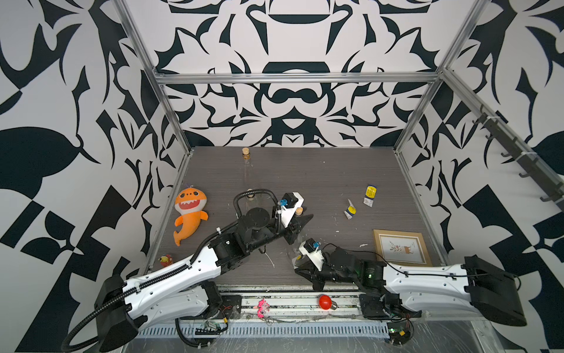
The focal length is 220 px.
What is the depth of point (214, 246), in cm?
52.4
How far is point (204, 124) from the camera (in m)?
1.141
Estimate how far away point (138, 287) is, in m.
0.421
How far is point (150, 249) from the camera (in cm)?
93.0
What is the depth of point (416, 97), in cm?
102.6
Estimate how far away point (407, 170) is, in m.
1.200
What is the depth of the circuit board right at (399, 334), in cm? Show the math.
Edges: (388, 334), (410, 334)
Actual size: about 7.3 cm
Size in the image = 410 - 388 = 22 px
Distance = focal length * actual size / size in the image = 220 * 7.3 / 22 = 73.0 cm
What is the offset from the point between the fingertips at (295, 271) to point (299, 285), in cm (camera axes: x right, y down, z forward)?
1.8, 7.5, 5.9
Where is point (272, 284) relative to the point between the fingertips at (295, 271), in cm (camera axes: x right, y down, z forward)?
-7.9, 7.4, 6.5
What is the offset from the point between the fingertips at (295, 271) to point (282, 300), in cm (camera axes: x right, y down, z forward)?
-4.2, 11.5, 3.5
